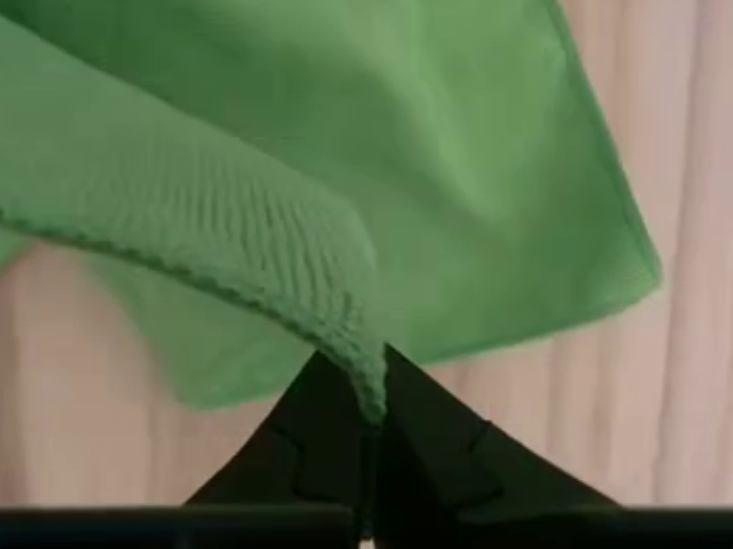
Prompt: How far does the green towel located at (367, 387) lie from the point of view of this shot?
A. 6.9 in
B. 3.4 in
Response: B

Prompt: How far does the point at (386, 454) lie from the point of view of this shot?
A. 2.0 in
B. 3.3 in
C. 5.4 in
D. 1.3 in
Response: B

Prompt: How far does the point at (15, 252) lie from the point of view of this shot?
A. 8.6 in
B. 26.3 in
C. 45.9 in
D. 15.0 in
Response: A

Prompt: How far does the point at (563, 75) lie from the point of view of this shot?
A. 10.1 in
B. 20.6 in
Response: A

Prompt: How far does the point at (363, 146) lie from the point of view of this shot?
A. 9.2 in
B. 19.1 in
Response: A

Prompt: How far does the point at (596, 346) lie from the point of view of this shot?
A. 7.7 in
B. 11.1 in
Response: B

